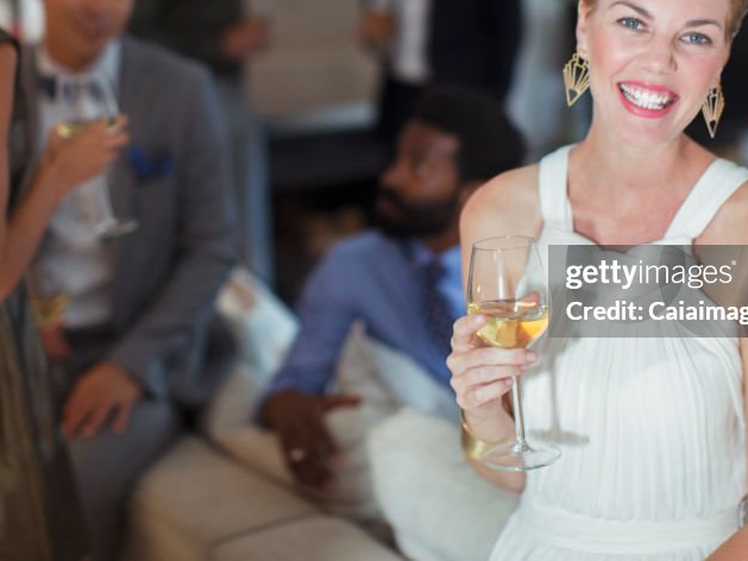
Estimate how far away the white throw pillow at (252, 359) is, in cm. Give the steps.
Endpoints: (246, 269), (229, 439)
Real size ≈ 35.7 cm
Size in the image = sqrt((246 - 229)^2 + (439 - 269)^2) = 171 px
Focal length ≈ 1240 px
Depth = focal length * real size / size in the image = 1240 * 35.7 / 171 = 258.9 cm
